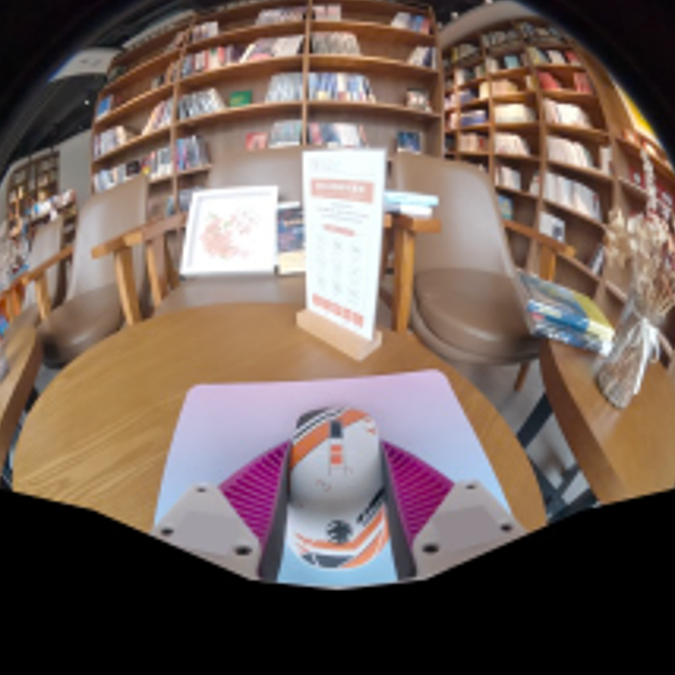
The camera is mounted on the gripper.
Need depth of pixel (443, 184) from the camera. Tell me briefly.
Pixel (443, 184) lies at roughly 81.3 cm from the camera.
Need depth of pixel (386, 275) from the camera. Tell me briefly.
Pixel (386, 275) lies at roughly 95.5 cm from the camera.
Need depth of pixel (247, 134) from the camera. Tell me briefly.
Pixel (247, 134) lies at roughly 142.0 cm from the camera.
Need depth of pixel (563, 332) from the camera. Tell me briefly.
Pixel (563, 332) lies at roughly 33.0 cm from the camera.
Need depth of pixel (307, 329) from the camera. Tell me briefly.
Pixel (307, 329) lies at roughly 33.8 cm from the camera.
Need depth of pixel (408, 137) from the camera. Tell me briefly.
Pixel (408, 137) lies at roughly 141.9 cm from the camera.
